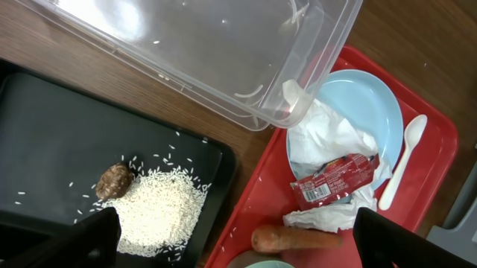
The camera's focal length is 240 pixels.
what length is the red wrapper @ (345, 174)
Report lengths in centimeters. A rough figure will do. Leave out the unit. 12
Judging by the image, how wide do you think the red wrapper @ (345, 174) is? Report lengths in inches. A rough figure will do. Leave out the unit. 2
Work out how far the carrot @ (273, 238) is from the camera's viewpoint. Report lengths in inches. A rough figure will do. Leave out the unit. 12
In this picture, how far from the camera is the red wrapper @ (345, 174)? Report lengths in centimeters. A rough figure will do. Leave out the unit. 31
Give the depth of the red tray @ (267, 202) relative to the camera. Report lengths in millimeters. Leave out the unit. 337
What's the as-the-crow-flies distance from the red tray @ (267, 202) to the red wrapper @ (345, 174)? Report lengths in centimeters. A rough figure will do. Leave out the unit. 11
